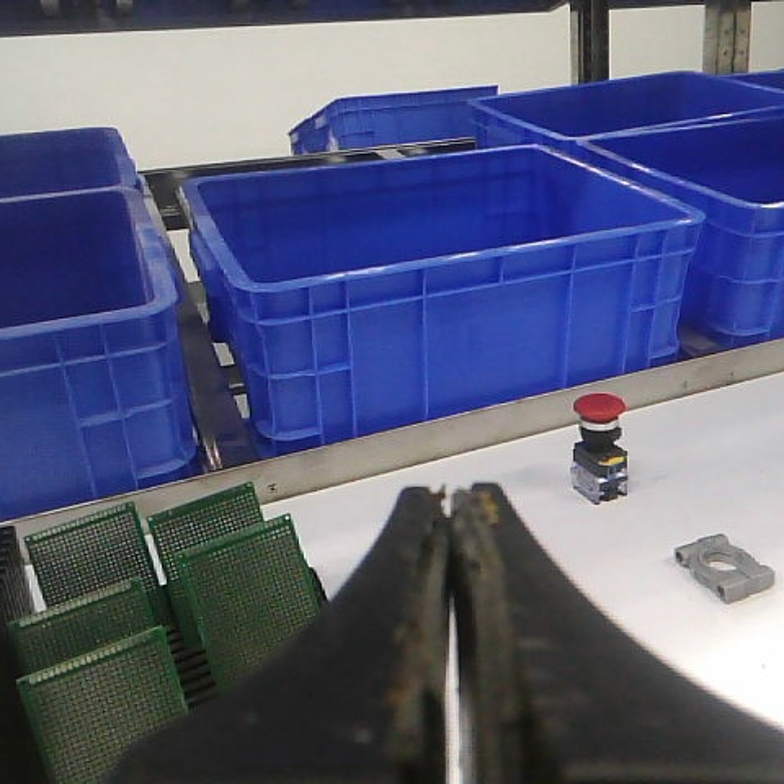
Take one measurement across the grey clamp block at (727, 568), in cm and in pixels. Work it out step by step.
Actual size ≈ 5.2 cm
Endpoints: (694, 542), (757, 592)
Size in pixels = √((757 - 694)² + (592 - 542)²) = 80 px
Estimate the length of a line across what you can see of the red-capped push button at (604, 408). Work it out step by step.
Actual size ≈ 3.7 cm
Endpoints: (574, 408), (626, 408)
Size in pixels = 626 - 574 = 52 px
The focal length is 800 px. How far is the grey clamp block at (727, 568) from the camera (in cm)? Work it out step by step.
Depth = focal length · actual size / size in pixels = 800 · 5.2 / 80 = 52.0 cm
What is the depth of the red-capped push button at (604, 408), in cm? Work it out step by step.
Depth = focal length · actual size / size in pixels = 800 · 3.7 / 52 = 56.9 cm
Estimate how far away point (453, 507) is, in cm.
11.3
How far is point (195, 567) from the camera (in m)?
0.398
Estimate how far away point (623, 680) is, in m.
0.066
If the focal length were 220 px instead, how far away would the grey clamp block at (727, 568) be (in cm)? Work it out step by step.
Depth = focal length · actual size / size in pixels = 220 · 5.2 / 80 = 14.3 cm
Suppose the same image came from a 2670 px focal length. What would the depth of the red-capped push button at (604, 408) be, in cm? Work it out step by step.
Depth = focal length · actual size / size in pixels = 2670 · 3.7 / 52 = 190.0 cm
